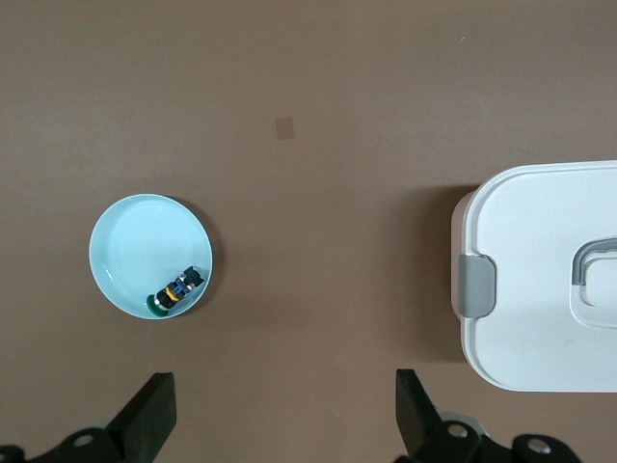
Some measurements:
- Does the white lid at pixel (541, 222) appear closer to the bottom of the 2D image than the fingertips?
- No.
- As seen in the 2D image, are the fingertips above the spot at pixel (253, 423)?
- Yes.
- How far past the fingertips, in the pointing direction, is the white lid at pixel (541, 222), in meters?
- 0.206m.
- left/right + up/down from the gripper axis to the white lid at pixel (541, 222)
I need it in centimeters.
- 23.6cm right / 5.8cm up.
